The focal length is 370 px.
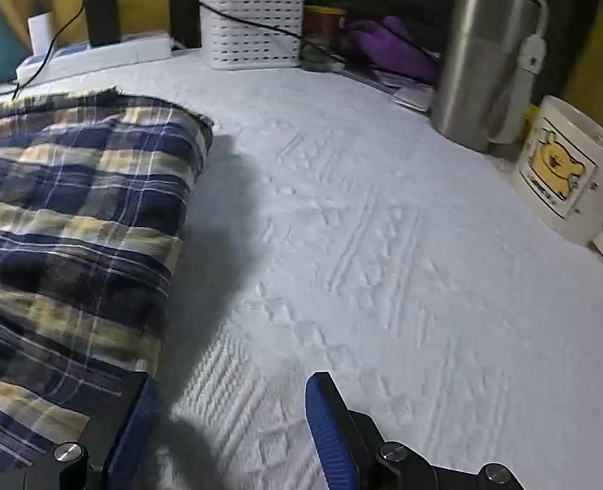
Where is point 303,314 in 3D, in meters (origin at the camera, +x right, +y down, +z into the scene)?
(0.001, 0.029, 0.153)

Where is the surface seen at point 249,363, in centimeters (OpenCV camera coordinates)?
(-1.9, 4.5, 13.4)

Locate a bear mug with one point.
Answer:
(585, 179)

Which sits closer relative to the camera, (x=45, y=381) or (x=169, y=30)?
(x=45, y=381)

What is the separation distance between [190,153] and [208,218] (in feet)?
0.115

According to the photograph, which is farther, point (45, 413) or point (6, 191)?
point (6, 191)

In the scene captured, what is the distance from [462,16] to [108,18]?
357mm

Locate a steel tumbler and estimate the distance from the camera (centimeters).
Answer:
(485, 56), 23.4 centimeters

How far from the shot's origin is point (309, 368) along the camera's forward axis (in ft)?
0.446

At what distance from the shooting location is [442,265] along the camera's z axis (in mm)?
188

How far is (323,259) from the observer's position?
176mm

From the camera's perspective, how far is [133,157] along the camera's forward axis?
0.159 m

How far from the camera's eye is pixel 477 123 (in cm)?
27.6

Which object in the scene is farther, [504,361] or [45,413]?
[504,361]

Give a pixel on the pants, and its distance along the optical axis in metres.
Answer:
(10,250), 0.114 metres

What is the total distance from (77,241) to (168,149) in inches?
2.60

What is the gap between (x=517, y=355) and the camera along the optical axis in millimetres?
155

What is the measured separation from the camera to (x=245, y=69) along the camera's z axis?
35.0 cm

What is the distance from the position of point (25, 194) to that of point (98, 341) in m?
0.086

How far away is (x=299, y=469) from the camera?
0.356ft
